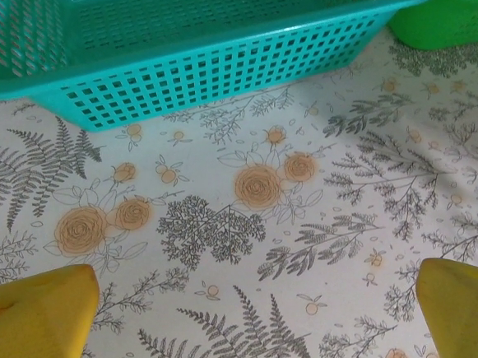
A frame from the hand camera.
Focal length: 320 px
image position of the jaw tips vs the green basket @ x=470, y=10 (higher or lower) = lower
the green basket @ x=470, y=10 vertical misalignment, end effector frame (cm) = 6.9 up
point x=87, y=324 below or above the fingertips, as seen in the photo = below
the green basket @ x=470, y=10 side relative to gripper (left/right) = right
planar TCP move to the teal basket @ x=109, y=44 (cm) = 15.5 left; 3.5 up
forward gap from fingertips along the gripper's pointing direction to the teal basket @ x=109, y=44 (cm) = 29.4
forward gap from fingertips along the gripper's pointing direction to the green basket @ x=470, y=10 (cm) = 24.9
